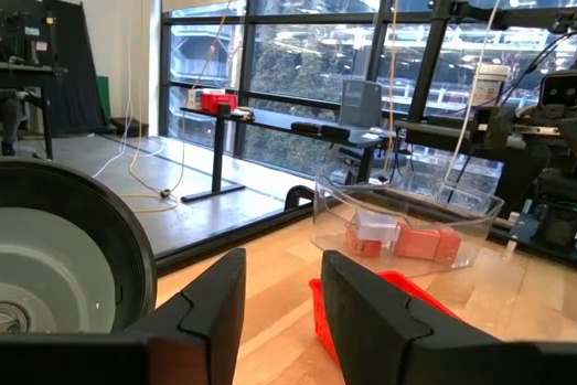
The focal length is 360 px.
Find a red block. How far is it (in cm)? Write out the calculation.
Location: (416, 244)
Edges: (398, 239), (437, 246)
Span in the image = √((437 - 398)² + (246 - 239)²) = 40 px
Real span ≈ 5.7 cm
Depth = focal length × real span / span in the image = 360 × 5.7 / 40 = 51.3 cm
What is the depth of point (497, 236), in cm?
65.6
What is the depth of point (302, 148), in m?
4.112
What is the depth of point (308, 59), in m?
3.827
